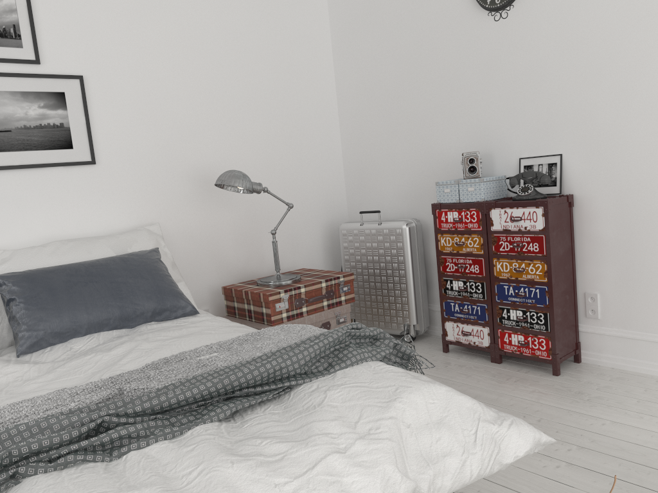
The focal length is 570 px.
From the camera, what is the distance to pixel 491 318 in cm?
325

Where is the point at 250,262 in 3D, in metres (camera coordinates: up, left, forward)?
(-0.11, 0.54, 3.89)

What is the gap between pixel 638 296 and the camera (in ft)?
9.51

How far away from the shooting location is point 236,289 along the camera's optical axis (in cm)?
339

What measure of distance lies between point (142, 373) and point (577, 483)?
155 centimetres

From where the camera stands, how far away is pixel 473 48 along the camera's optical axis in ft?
11.1

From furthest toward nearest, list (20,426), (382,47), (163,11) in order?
(382,47)
(163,11)
(20,426)

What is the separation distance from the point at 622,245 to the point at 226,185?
2181 mm

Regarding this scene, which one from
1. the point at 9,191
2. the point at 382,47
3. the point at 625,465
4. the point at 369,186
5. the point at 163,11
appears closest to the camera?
the point at 625,465

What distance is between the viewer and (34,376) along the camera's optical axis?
2146 mm

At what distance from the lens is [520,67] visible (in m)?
3.19

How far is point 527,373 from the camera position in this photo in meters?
3.08

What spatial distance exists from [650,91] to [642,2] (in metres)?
0.41

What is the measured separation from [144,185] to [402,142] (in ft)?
5.66

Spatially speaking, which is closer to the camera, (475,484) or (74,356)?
(475,484)

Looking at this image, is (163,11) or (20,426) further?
(163,11)

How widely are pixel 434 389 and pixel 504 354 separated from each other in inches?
66.1

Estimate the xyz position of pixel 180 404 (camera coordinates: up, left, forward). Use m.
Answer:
(-0.44, 0.41, 1.58)

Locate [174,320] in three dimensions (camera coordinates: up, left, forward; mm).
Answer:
(-356, 741, 2733)

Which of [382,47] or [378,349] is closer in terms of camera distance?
[378,349]

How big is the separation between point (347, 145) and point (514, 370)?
2089mm

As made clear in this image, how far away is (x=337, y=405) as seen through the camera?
62.9 inches

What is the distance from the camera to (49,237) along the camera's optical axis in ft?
10.0
